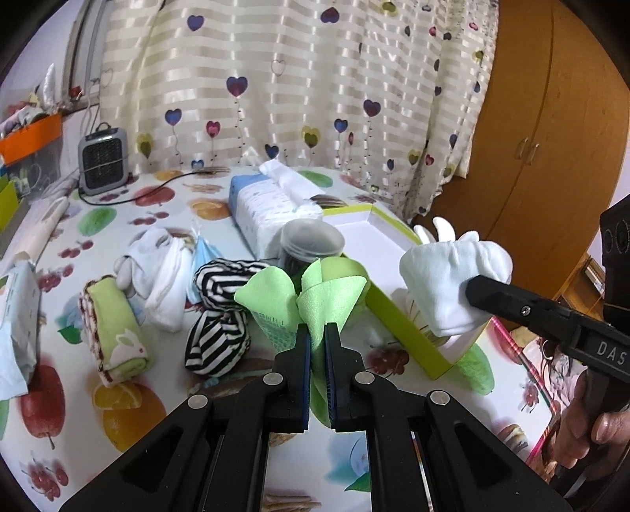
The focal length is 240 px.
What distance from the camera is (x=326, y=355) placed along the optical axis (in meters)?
0.095

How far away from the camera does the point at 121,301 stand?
0.171m

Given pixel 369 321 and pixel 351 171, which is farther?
pixel 351 171

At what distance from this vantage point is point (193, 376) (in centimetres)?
17.0

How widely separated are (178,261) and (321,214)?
0.580ft

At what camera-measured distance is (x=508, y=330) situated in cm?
74.7

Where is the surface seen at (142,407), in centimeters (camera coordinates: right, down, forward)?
(-13.8, 11.3, 13.4)

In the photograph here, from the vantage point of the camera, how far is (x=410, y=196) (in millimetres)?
1027

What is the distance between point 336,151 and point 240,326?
0.696 m

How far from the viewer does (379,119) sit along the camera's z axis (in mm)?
727

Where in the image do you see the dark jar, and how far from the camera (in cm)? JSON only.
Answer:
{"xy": [310, 243], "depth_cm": 24.5}

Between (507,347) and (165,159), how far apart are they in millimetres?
839

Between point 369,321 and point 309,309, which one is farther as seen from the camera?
point 369,321

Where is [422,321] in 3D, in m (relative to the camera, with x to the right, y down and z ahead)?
(0.108, 0.054, 0.221)

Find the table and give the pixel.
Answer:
(58, 315)

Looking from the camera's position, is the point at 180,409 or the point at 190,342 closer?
the point at 180,409

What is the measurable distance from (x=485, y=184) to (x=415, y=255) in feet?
3.241

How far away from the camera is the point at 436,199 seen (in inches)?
40.51

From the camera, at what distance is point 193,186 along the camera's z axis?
16.63 inches

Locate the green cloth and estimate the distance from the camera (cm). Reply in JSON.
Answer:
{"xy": [315, 294], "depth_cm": 12.4}

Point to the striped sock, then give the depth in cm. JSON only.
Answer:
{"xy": [221, 311], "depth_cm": 20.0}
